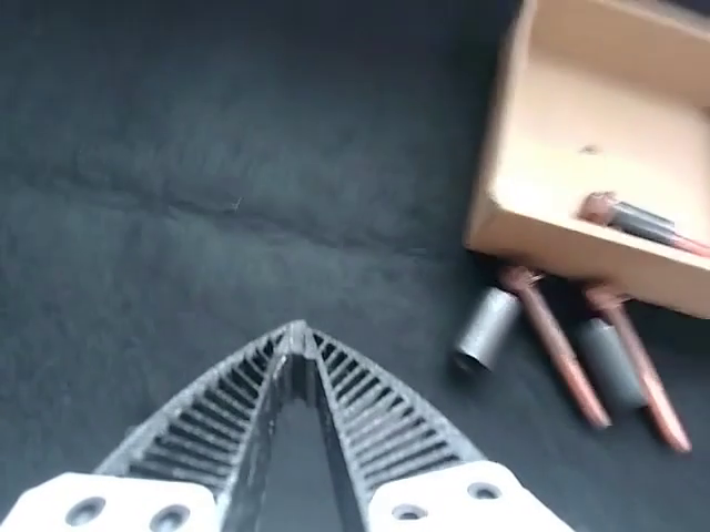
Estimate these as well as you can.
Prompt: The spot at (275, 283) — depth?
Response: 8.8 in from the camera.

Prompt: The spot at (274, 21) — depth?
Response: 11.8 in from the camera.

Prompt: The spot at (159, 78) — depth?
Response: 10.5 in from the camera.

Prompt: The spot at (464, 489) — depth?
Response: 2.9 in from the camera.

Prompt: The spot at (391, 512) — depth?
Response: 2.8 in from the camera.

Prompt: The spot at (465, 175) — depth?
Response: 10.5 in from the camera.

